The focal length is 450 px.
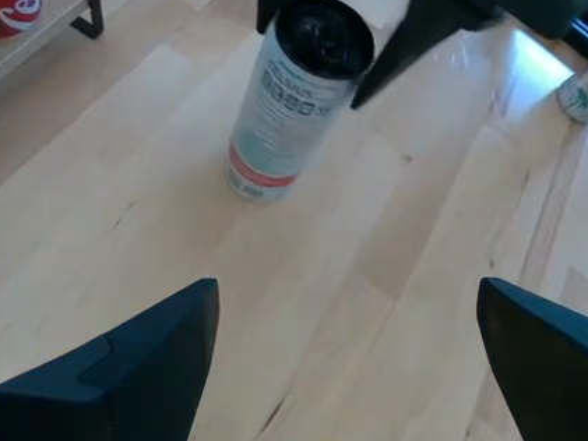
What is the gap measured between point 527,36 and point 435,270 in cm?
34.5

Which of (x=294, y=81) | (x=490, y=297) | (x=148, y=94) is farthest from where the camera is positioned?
(x=148, y=94)

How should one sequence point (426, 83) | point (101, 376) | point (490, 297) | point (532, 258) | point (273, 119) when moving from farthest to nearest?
1. point (426, 83)
2. point (532, 258)
3. point (273, 119)
4. point (490, 297)
5. point (101, 376)

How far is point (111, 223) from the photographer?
31.8cm

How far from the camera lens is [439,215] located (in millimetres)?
405

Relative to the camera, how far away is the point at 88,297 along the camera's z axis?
11.71 inches

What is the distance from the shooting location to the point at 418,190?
40.8cm

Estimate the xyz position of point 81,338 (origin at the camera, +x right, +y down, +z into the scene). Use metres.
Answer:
(-0.135, 0.075, 0.288)

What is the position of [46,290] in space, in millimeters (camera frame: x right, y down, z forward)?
(-158, 45, 291)

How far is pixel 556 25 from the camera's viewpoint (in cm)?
15.2

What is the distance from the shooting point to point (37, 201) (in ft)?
1.01

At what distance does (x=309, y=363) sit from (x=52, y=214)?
0.676ft

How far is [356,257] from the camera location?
0.36 meters

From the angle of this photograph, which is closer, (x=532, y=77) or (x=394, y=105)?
(x=394, y=105)

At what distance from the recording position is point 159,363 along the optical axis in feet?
0.24

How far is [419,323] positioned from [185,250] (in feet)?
0.63

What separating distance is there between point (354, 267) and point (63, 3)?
28.3 centimetres

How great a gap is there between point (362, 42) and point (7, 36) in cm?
22.3

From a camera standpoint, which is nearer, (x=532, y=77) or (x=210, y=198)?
(x=210, y=198)

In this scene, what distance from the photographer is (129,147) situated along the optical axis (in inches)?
13.41

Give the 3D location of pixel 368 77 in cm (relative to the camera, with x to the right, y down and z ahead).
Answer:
(3.8, -7.4, 23.2)

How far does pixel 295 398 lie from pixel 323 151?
0.658ft

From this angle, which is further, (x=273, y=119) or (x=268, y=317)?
(x=268, y=317)
